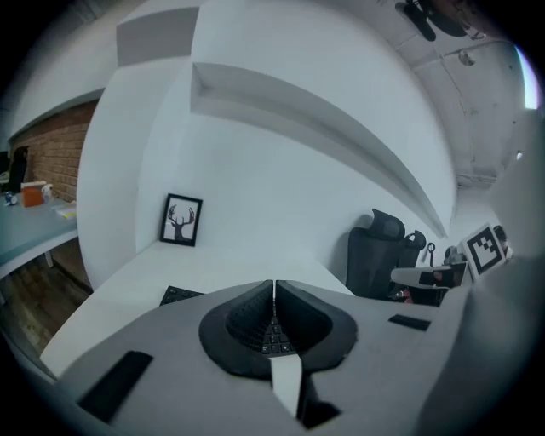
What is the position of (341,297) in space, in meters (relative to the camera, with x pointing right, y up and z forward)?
(0.043, -0.050, 0.067)

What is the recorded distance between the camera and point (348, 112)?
0.411m

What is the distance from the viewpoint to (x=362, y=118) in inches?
16.95

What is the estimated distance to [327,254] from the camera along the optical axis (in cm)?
73.0

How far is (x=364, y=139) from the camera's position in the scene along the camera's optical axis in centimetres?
53.7

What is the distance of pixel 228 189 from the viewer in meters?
0.522

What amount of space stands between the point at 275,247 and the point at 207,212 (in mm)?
357

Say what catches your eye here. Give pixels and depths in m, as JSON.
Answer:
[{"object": "keyboard", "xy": [180, 295], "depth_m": 0.215}]

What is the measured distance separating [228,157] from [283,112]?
335 millimetres

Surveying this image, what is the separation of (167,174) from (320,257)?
2.863 ft

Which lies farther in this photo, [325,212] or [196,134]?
[325,212]

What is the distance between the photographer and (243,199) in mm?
546

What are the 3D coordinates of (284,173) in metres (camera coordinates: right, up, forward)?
(0.052, 0.203, 0.569)

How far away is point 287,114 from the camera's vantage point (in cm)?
51.0

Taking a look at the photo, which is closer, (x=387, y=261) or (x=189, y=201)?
(x=189, y=201)

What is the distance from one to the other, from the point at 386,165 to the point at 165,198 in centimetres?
128.9

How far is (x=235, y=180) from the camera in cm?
52.3

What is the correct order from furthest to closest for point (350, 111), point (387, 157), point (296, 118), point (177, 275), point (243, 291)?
point (387, 157), point (296, 118), point (350, 111), point (177, 275), point (243, 291)
